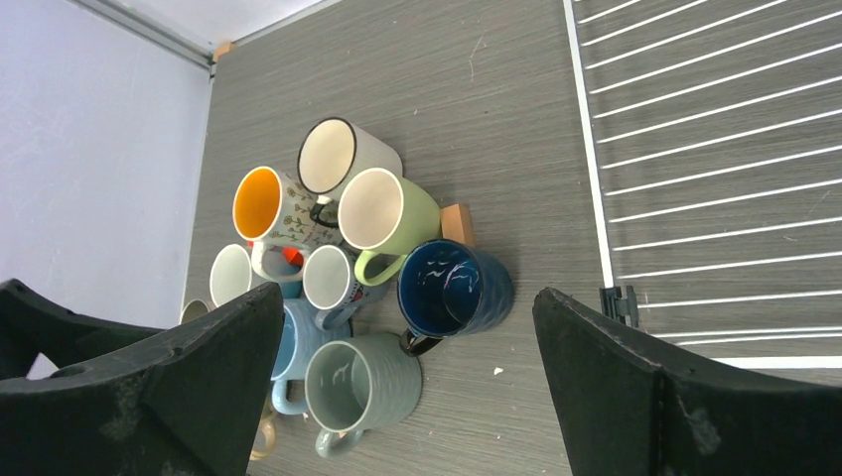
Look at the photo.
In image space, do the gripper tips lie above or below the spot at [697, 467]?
In the photo, the gripper tips are above the spot at [697, 467].
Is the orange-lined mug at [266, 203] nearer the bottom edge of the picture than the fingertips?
No.
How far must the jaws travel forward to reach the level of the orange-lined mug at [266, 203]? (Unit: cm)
I'd say 28.3 cm.
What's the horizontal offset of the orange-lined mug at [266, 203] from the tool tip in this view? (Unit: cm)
Close to 17.4 cm to the left.
